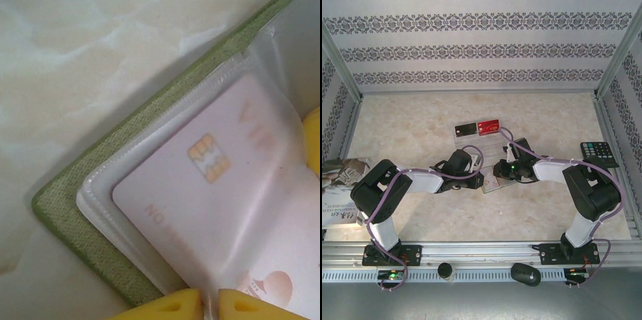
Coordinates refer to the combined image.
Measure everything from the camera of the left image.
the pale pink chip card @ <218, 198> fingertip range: 0.032 metres
